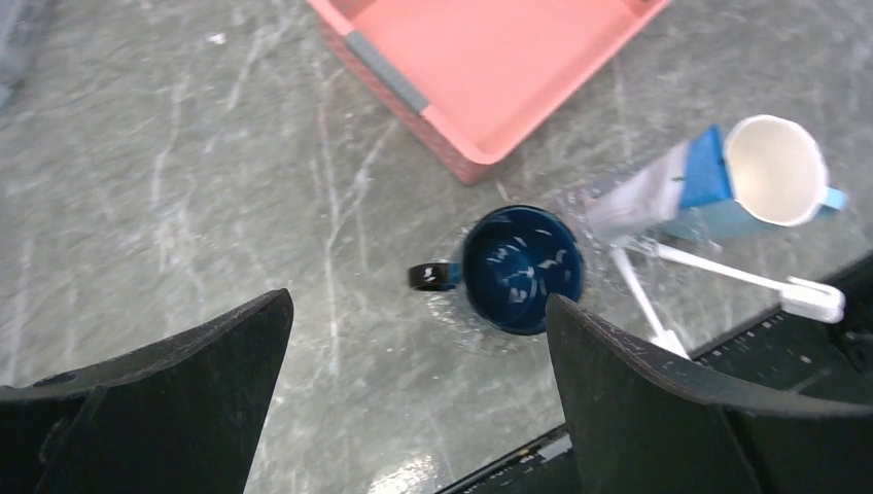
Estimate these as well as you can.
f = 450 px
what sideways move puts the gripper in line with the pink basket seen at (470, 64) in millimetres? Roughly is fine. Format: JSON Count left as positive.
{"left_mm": -37}

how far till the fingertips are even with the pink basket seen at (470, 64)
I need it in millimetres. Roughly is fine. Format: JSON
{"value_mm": 323}

